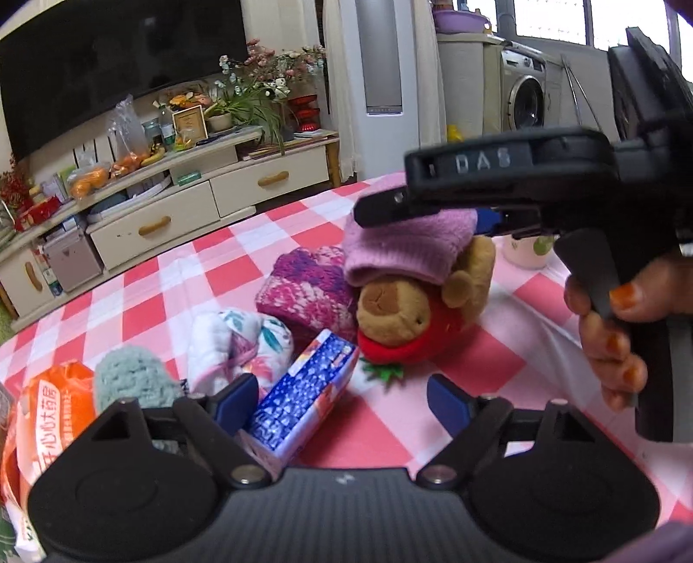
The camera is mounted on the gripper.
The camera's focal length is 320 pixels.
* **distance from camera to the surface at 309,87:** 121.6 cm.
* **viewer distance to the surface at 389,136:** 117.3 cm.
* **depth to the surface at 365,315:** 18.2 cm.
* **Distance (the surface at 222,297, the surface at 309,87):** 134.5 cm.
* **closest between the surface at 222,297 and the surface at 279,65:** The surface at 222,297.
